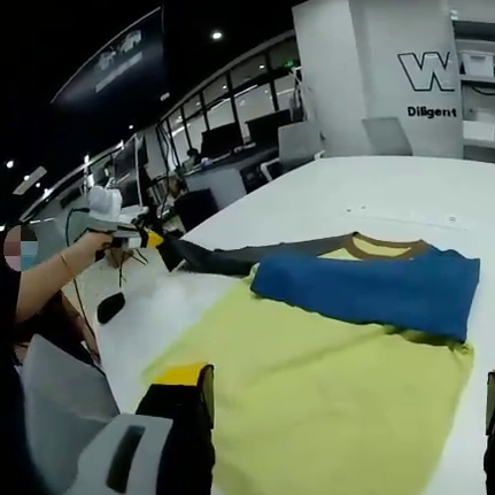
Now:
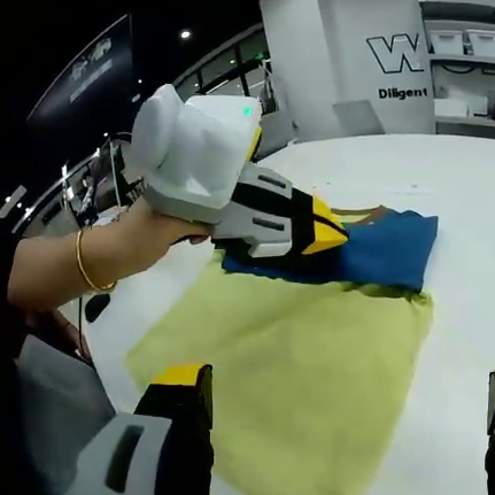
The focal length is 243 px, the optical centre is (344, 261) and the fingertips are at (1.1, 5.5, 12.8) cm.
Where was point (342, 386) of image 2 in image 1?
[382, 433]
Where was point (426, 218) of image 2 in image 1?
[468, 260]
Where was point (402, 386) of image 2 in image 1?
[442, 435]
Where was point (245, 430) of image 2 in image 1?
[276, 468]
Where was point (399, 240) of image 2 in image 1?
[441, 282]
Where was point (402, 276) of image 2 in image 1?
[445, 323]
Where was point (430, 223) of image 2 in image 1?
[472, 265]
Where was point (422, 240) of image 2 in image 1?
[464, 285]
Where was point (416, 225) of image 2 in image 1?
[458, 267]
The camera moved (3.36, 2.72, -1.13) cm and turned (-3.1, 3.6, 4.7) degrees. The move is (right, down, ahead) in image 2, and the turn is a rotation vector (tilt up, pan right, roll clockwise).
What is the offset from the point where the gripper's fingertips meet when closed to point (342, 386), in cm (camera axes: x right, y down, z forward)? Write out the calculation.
Same point in image 1: (382, 433)
Lens distortion: too large to triangulate
Depth by eye: about 18.6 cm
Right of the camera: about -0.1 cm
Down from the camera: about 10.6 cm
From the fingertips = (right, down, depth) - fingertips = (-0.1, 10.6, 18.6) - (1.1, 5.5, 12.8) = (-1.2, 5.1, 5.8) cm
Between the fingers? no
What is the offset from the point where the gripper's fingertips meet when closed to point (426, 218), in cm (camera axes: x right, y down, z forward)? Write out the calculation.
Same point in image 1: (468, 260)
Lens distortion: too large to triangulate
Depth by eye: about 32.5 cm
Right of the camera: about 11.6 cm
Down from the camera: about -6.0 cm
From the fingertips = (right, down, depth) - fingertips = (11.6, -6.0, 32.5) - (1.1, 5.5, 12.8) = (10.5, -11.5, 19.7) cm
Between the fingers? no
